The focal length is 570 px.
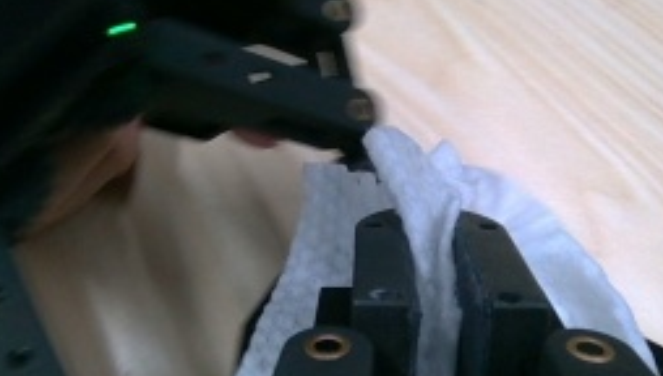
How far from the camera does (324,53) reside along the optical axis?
0.371 ft

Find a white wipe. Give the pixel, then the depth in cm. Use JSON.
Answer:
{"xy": [429, 225], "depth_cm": 11.7}

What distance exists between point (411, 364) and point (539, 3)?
0.589ft

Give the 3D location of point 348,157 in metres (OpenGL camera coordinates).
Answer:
(0.004, 0.007, -0.134)

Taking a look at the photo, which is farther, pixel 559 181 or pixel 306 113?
pixel 559 181

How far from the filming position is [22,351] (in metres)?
0.073

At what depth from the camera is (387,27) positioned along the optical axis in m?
0.221

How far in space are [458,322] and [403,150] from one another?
0.130 feet

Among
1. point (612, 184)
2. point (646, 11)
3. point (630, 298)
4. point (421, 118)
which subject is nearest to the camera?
point (630, 298)

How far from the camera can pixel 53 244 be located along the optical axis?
0.177 meters

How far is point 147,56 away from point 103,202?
0.111 metres

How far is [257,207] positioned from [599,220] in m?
0.102

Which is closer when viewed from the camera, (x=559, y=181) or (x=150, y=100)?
(x=150, y=100)

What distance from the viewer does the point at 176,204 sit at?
0.181 meters

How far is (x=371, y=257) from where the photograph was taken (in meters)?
0.102

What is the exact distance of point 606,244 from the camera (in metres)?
0.156

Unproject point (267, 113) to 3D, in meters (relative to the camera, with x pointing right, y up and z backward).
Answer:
(-0.011, 0.013, -0.098)

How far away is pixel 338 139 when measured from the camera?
12.4cm
